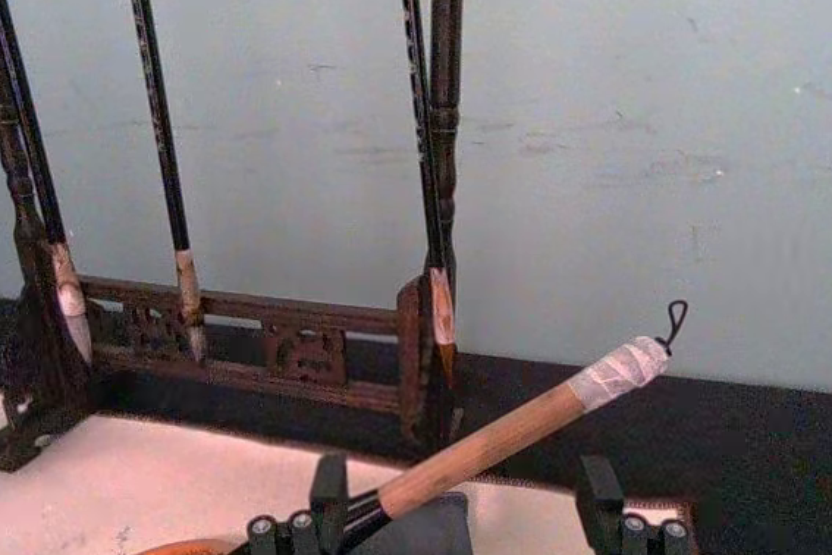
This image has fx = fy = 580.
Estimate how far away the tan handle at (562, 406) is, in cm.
20.8
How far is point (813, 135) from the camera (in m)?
0.361
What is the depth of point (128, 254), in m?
0.530
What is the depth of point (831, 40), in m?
0.340
